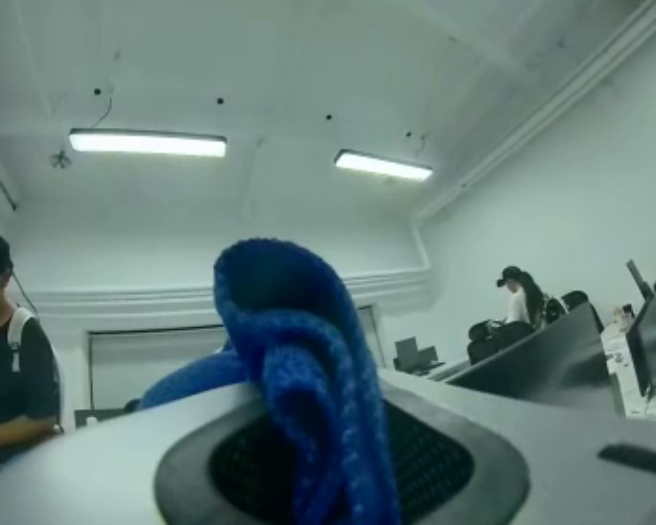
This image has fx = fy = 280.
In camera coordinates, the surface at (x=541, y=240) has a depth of 2735 millimetres.
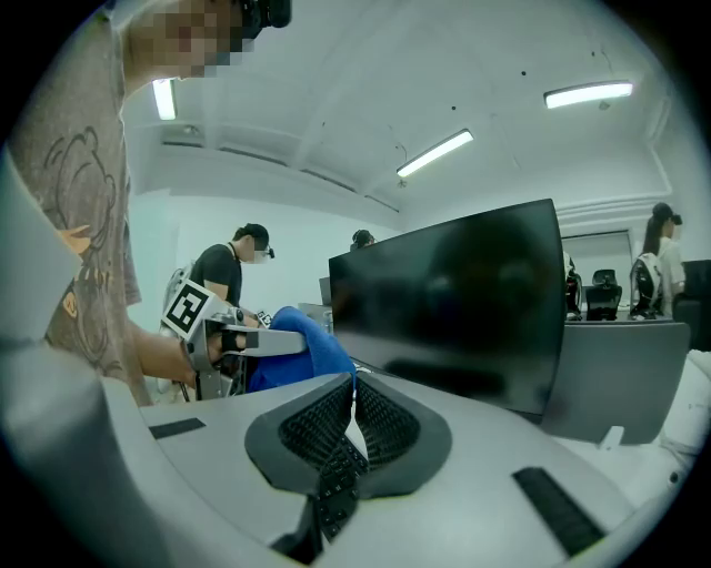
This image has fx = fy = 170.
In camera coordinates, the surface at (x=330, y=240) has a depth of 2747 millimetres.
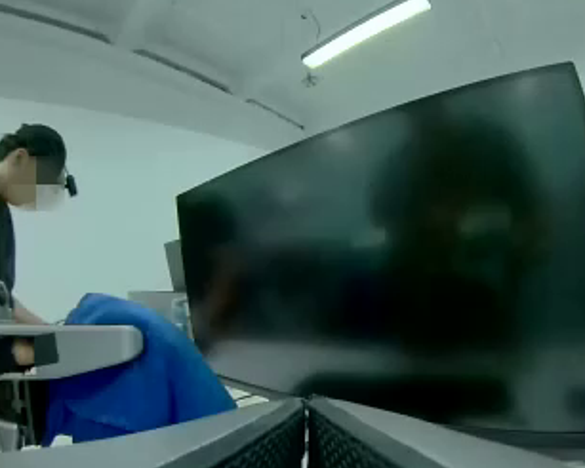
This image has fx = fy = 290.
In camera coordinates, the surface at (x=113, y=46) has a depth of 2299 millimetres.
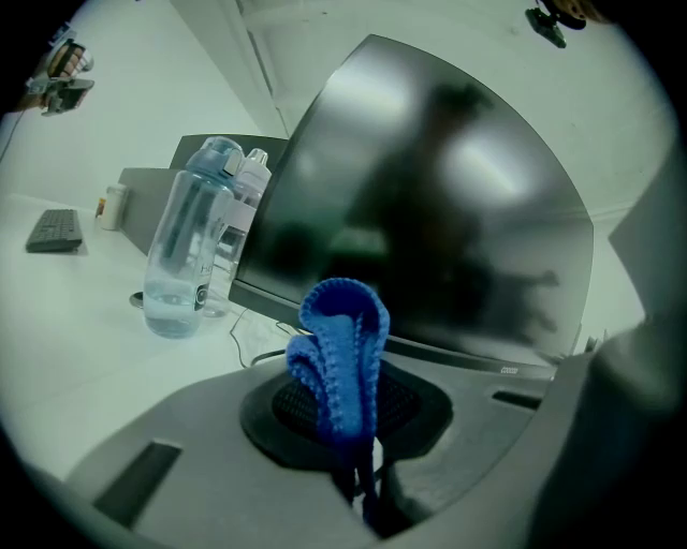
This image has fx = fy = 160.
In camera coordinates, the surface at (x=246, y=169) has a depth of 204 millimetres.
